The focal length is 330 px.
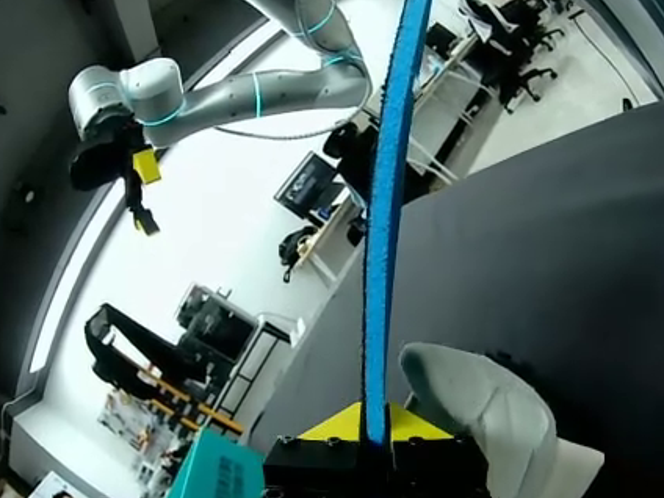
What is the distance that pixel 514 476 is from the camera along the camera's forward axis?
0.100 meters

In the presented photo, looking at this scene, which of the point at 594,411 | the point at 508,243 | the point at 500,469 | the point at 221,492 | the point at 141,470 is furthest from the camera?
the point at 141,470

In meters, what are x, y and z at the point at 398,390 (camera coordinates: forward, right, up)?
(0.325, 0.069, -0.151)

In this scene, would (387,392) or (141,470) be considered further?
(141,470)

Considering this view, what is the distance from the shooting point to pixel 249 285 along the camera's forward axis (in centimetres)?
299.9

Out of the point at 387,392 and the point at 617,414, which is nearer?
the point at 617,414

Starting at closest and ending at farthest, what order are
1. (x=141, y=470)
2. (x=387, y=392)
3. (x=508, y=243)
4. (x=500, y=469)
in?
1. (x=500, y=469)
2. (x=508, y=243)
3. (x=387, y=392)
4. (x=141, y=470)

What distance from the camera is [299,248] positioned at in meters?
2.772

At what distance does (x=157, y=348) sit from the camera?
78.28 inches

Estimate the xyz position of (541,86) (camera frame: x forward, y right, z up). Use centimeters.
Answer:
(237.6, 187.2, 158.9)

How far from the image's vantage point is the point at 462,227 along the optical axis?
44.1 cm

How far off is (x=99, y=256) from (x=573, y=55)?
4.921 metres

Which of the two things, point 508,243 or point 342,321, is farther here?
point 342,321

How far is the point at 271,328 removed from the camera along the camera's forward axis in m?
2.770

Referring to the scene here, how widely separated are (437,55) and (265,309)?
11.433 feet

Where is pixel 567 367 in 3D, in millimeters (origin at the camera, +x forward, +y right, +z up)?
(163, 150, -74)

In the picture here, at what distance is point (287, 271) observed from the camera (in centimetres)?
292.0

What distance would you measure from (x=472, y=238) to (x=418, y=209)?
294 millimetres

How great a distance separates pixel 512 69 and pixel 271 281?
124.13 inches

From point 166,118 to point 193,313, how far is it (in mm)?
2283

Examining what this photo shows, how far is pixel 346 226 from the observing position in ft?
9.697

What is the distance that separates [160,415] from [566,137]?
10.248 ft

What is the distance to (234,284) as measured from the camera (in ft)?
9.726
